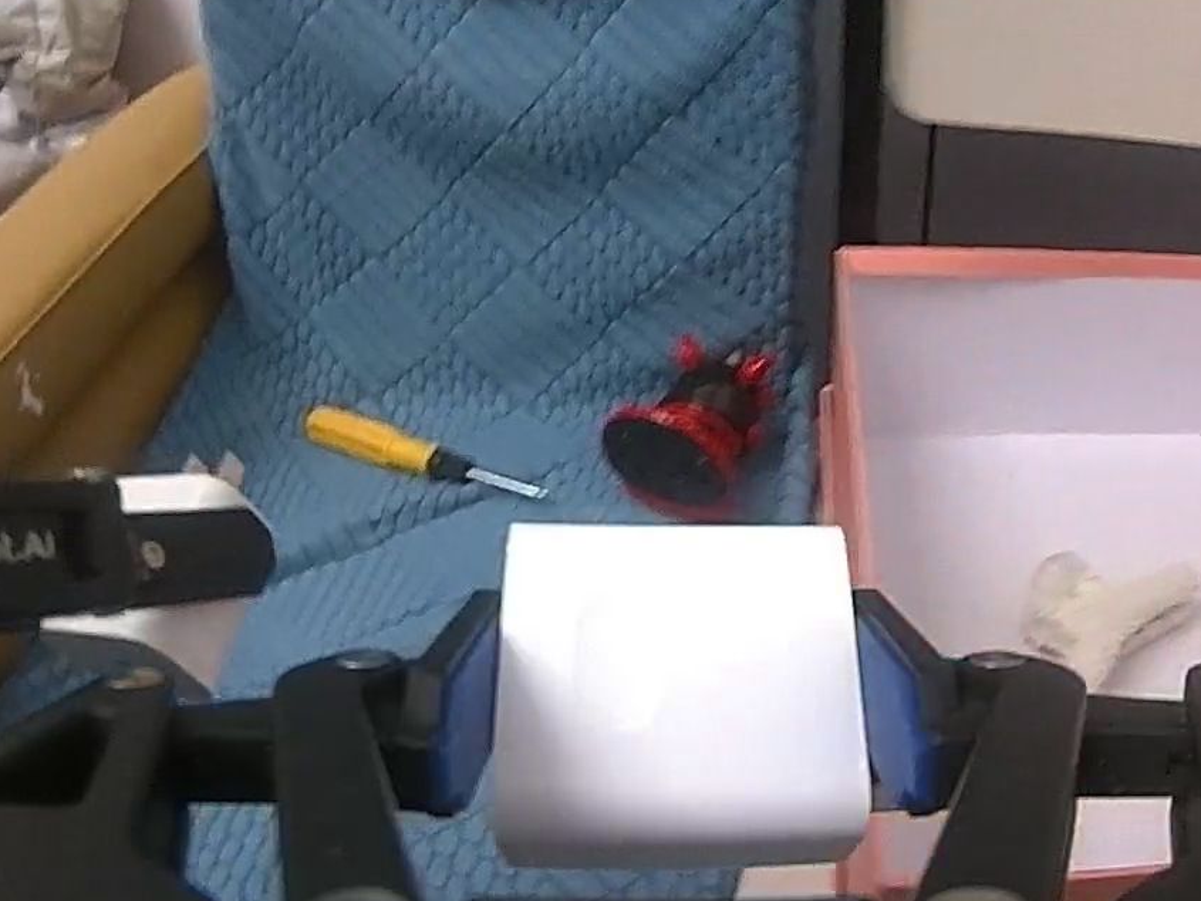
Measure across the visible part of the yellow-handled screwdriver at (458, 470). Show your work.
Actual size ≈ 14.3 cm
Opposite edges: (304, 419), (543, 498)
Size in pixels = √((543 − 304)² + (498 − 419)²) = 252 px
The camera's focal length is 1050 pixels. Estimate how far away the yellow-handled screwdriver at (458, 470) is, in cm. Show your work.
Distance from the camera = focal length × actual size ÷ size in pixels = 1050 × 14.3 ÷ 252 = 59.6 cm
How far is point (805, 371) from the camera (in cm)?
53.3
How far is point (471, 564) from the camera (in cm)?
52.7
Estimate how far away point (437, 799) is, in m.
0.095
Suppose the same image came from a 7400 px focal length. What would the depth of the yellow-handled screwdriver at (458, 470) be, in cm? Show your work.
Distance from the camera = focal length × actual size ÷ size in pixels = 7400 × 14.3 ÷ 252 = 419.9 cm
